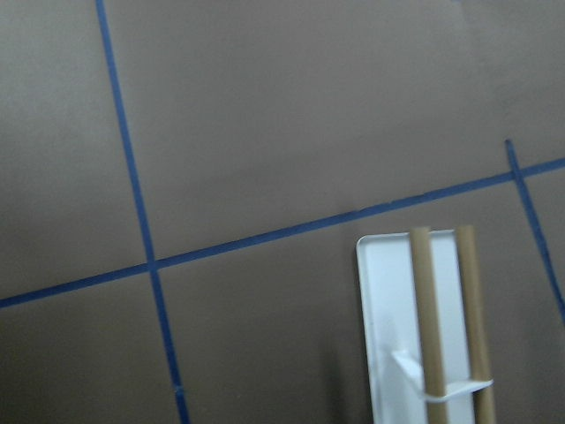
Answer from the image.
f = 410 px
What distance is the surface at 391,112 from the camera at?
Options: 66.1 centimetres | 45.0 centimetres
45.0 centimetres
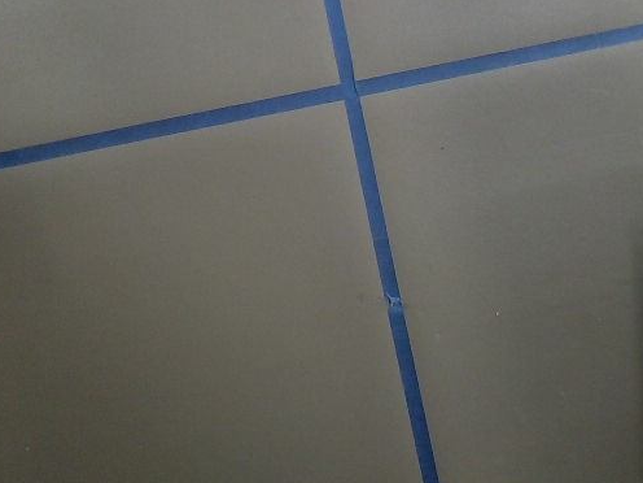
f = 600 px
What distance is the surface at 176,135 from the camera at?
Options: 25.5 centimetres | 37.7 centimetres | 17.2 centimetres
37.7 centimetres
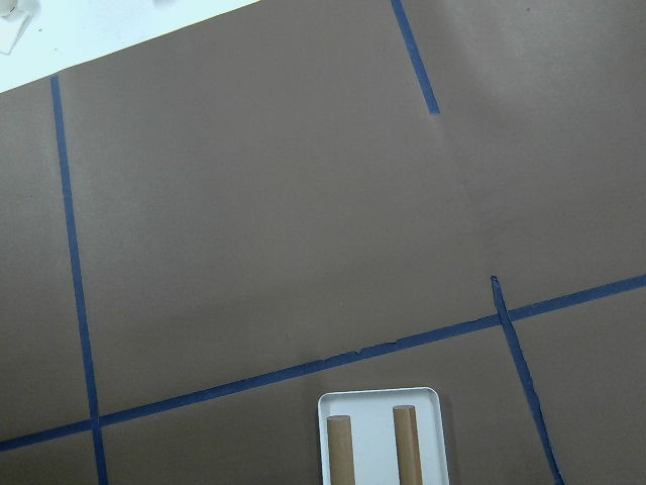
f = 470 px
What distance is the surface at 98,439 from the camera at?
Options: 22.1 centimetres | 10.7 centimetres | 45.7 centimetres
45.7 centimetres
